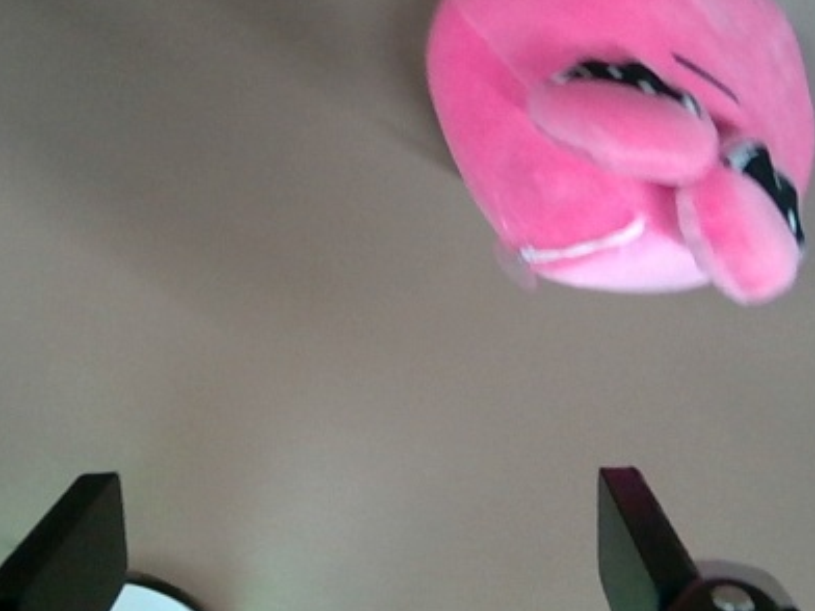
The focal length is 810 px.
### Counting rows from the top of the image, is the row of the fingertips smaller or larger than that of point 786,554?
smaller

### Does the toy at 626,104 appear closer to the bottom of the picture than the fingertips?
no

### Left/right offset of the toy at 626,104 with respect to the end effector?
right 8.0 cm

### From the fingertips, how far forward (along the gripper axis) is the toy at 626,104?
10.3 cm

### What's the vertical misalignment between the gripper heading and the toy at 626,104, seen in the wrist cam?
up 7.6 cm

